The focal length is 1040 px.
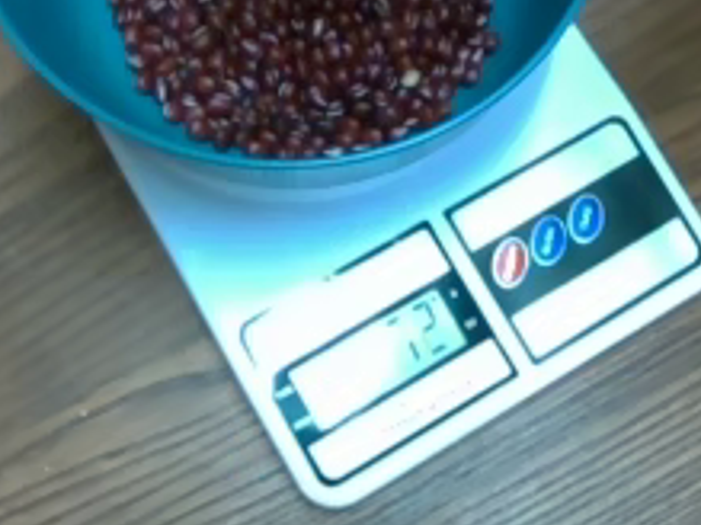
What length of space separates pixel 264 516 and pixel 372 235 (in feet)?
0.304

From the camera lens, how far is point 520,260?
32.4 centimetres

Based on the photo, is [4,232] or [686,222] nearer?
[686,222]

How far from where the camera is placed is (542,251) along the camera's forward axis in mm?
325

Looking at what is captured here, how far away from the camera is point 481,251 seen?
0.324m

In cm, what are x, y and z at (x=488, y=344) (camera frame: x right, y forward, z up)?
(4.3, 32.0, -2.5)

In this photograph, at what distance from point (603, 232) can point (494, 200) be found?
3.6 centimetres

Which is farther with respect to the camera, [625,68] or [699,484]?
[625,68]

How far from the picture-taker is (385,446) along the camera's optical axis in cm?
31.3

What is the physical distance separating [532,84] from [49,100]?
0.536 ft

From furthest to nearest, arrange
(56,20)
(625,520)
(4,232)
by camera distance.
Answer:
(4,232), (625,520), (56,20)

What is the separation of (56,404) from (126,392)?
22 millimetres

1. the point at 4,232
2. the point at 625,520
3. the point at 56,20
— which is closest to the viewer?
the point at 56,20

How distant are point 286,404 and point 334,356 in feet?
0.066

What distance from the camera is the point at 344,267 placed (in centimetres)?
32.2

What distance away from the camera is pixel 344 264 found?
12.69 inches

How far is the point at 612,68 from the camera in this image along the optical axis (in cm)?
36.1

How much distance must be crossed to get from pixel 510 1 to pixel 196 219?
117 mm

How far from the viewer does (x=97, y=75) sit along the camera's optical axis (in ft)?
1.001

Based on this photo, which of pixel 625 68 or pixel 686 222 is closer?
pixel 686 222

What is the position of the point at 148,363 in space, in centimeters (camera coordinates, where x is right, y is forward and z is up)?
(-6.3, 33.7, -3.2)

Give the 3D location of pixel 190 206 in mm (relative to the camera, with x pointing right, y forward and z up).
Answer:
(-49, 327, 17)

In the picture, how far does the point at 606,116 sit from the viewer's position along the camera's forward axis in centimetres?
33.3
